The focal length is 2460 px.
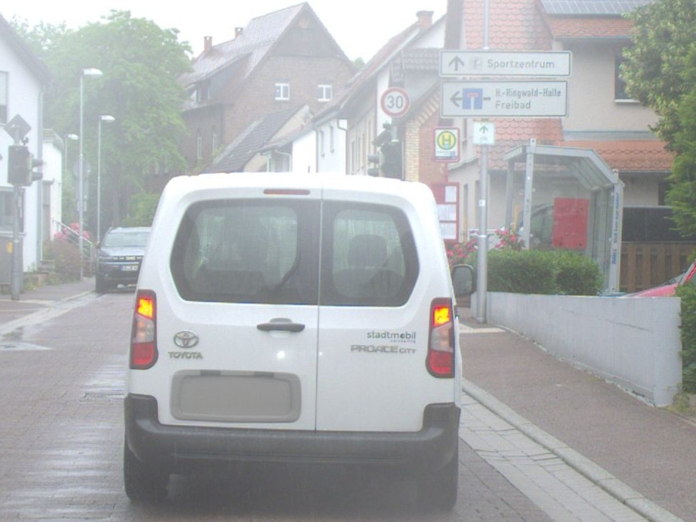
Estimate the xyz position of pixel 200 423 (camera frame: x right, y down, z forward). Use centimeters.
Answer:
(-74, 81, 1236)

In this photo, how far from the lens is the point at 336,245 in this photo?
40.2ft

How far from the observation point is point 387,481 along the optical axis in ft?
40.3

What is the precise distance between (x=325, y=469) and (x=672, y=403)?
8.60m

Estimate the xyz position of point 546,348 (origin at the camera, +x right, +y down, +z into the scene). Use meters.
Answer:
(2.18, 0.96, 27.12)

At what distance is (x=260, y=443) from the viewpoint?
1234cm

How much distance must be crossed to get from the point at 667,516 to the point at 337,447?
205cm

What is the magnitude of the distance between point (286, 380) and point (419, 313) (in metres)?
0.75

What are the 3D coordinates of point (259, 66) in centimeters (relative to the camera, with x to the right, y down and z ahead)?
(-44, -95, 1212)

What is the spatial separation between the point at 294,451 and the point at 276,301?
2.48 feet

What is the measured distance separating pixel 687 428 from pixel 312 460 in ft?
22.3

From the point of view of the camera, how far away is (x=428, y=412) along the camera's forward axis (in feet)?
40.5

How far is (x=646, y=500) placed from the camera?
14.1 m

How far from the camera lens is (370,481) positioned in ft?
40.3

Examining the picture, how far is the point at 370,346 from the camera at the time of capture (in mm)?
12302

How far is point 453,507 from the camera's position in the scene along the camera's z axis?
40.8ft

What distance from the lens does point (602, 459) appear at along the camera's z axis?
53.5 feet

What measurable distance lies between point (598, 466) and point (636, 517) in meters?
2.57
